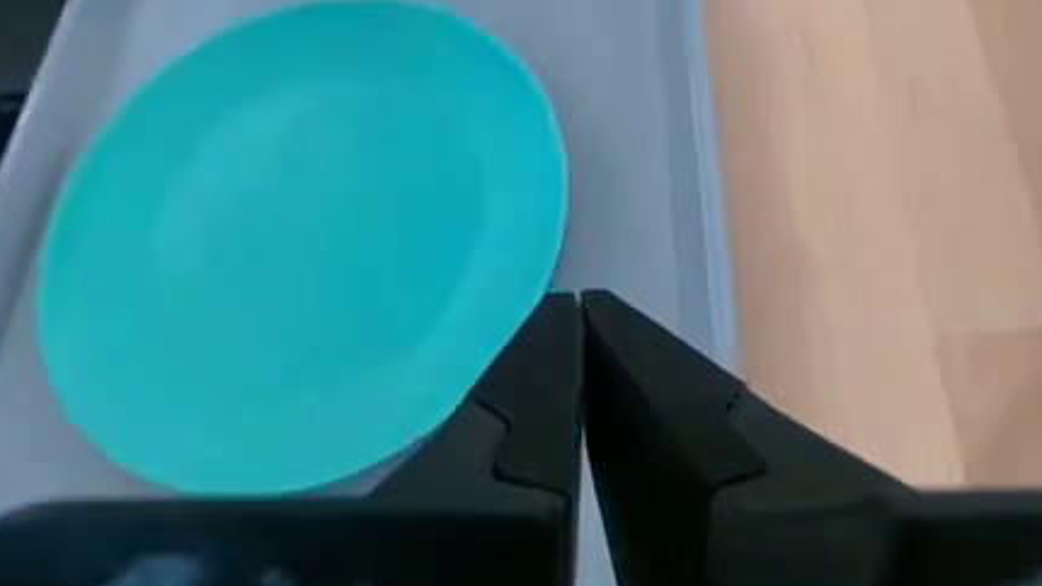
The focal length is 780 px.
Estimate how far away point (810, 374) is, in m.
0.303
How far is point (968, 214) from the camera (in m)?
0.320
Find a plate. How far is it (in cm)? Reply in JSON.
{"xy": [306, 233], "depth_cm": 37.4}
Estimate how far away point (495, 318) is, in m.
0.325
